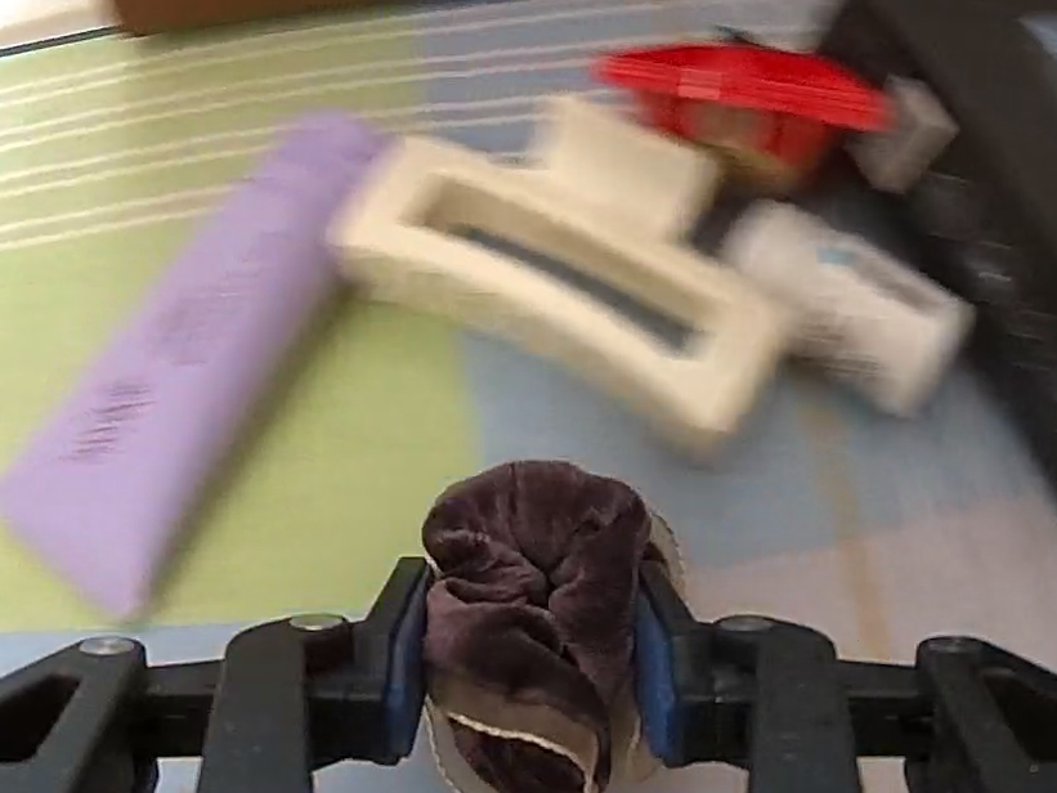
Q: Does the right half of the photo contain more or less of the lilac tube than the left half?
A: less
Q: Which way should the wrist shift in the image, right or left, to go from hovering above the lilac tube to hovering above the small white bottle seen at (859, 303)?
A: right
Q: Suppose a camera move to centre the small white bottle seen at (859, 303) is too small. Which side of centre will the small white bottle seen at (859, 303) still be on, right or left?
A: right
